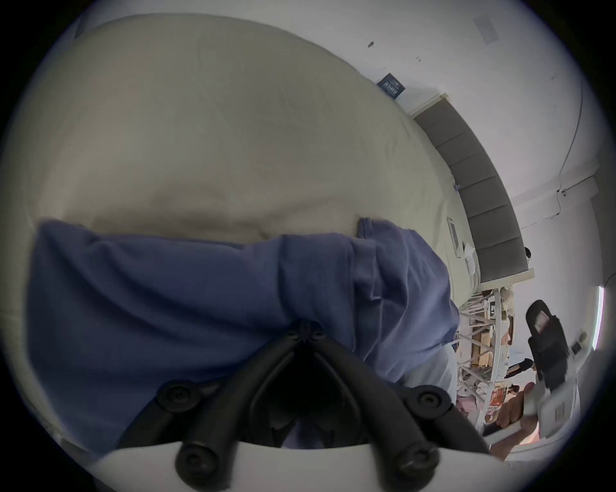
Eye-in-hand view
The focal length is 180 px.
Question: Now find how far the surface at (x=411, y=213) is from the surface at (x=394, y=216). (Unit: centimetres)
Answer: 7.6

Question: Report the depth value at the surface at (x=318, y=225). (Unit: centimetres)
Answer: 15.8

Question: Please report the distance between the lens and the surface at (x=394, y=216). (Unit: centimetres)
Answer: 24.8

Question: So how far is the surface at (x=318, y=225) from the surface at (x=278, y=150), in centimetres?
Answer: 7.9

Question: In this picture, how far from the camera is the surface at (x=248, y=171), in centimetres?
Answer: 13.0

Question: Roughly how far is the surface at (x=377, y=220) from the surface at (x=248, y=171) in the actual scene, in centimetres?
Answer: 15.5

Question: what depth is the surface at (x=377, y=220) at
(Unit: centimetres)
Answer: 21.0

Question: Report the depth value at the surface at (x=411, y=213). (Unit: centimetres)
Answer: 29.3

